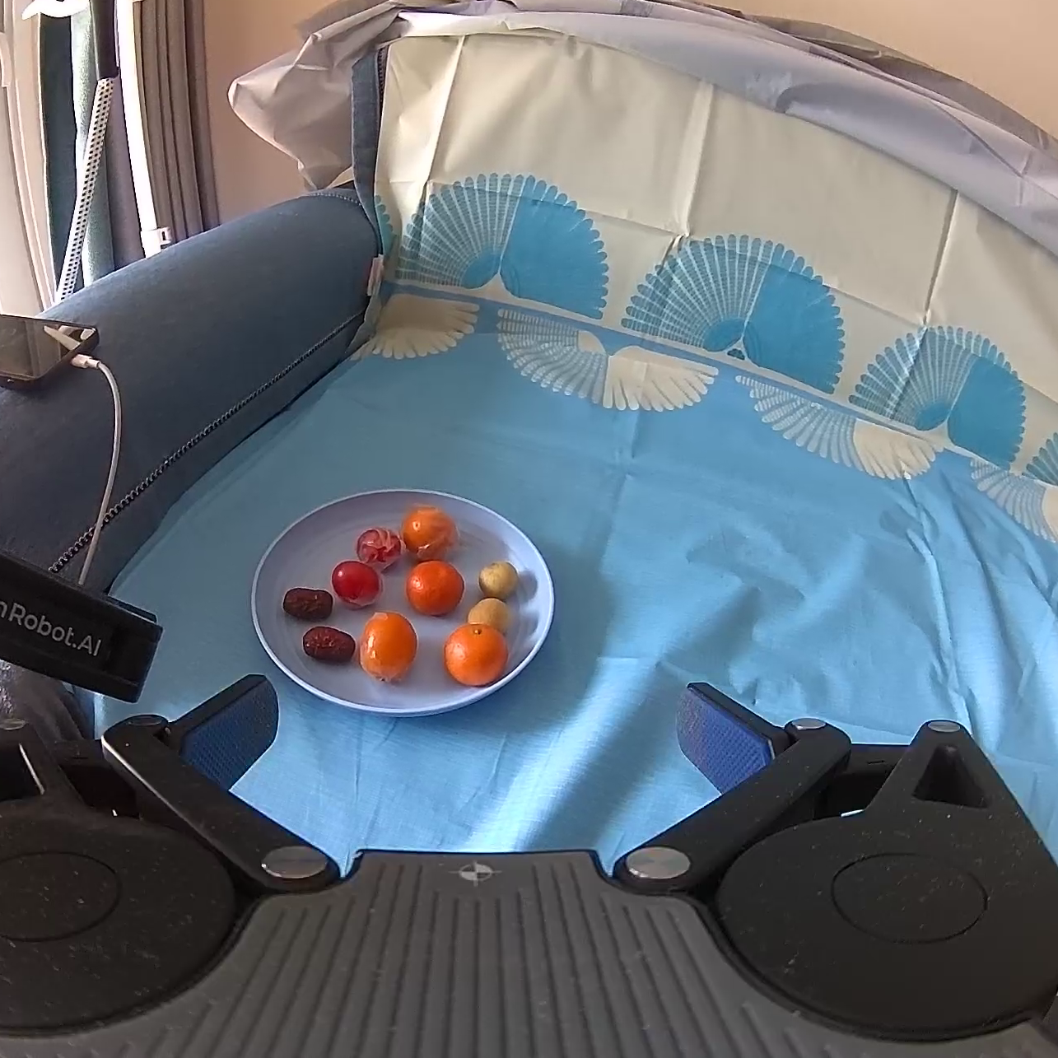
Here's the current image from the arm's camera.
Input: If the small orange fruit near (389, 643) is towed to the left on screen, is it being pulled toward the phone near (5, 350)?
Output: Yes.
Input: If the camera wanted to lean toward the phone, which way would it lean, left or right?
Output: Left.
